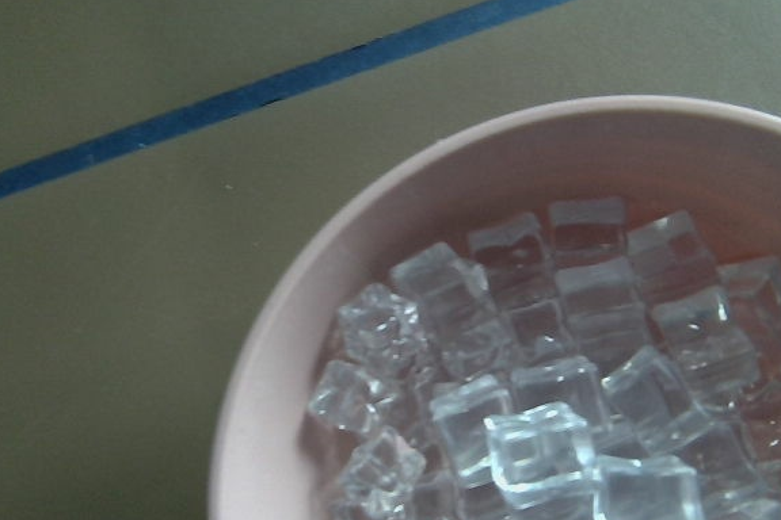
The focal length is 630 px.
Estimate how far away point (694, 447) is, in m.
0.185
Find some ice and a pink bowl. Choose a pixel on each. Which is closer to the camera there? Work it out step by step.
Ice: pixel (586, 228), depth ≈ 19.3 cm
Pink bowl: pixel (768, 187), depth ≈ 16.3 cm
Compare the depths: 16.3 < 19.3
Closer: pink bowl
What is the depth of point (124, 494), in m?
0.255
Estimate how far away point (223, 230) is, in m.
0.249
